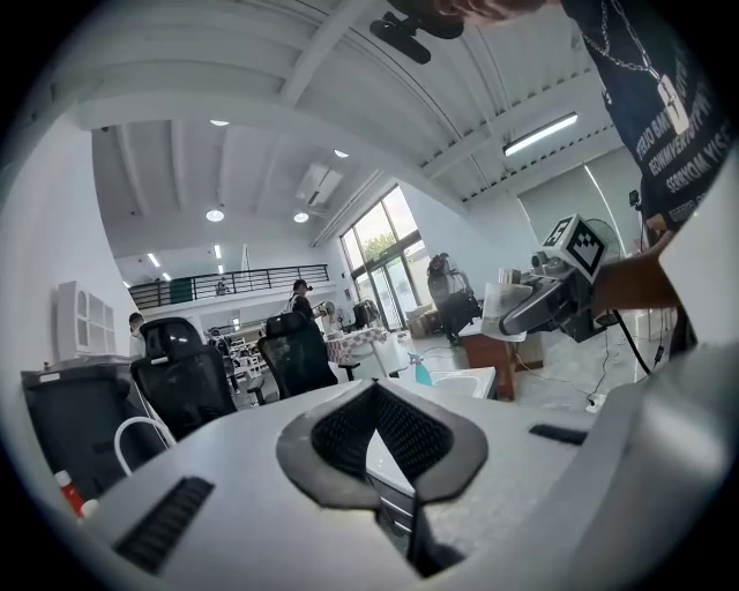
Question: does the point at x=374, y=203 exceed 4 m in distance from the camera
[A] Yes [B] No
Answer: [A] Yes

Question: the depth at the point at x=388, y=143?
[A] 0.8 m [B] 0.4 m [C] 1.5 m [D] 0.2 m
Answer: [C] 1.5 m

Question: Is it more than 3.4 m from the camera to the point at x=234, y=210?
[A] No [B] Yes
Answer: [B] Yes

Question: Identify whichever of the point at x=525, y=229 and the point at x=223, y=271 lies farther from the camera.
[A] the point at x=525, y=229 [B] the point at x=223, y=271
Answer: [B] the point at x=223, y=271

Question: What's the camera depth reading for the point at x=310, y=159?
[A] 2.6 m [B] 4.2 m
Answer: [B] 4.2 m

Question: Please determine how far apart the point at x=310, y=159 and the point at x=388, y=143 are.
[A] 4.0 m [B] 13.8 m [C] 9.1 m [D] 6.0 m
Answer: [A] 4.0 m

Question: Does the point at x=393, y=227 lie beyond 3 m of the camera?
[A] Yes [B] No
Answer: [A] Yes

